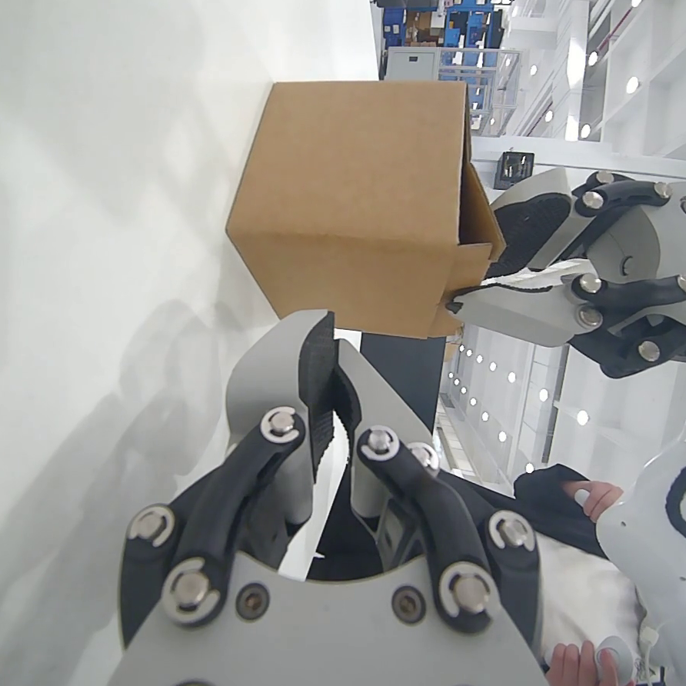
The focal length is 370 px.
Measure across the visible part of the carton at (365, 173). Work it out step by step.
True size ≈ 10.8 cm
Edge pixels: (365, 81), (365, 331)
Size in the image = 331 − 81 = 250 px
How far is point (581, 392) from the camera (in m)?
4.81
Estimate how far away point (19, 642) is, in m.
0.06
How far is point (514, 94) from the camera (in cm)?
558.4
